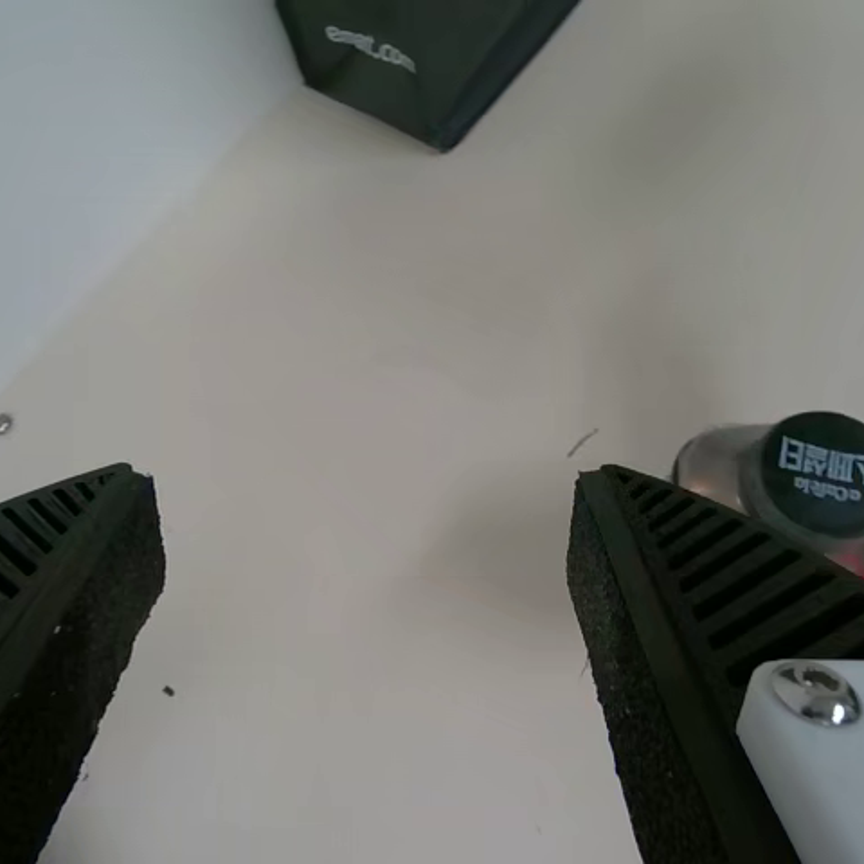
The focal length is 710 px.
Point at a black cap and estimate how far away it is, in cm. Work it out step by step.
Location: (830, 472)
Endpoints: (831, 413), (831, 535)
Span in the image = 535 - 413 = 122 px
Real span ≈ 3.6 cm
Distance from the camera = focal length · real span / span in the image = 710 · 3.6 / 122 = 21.0 cm
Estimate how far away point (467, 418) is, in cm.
39.8
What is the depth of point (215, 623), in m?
0.379
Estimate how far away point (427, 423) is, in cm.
40.0
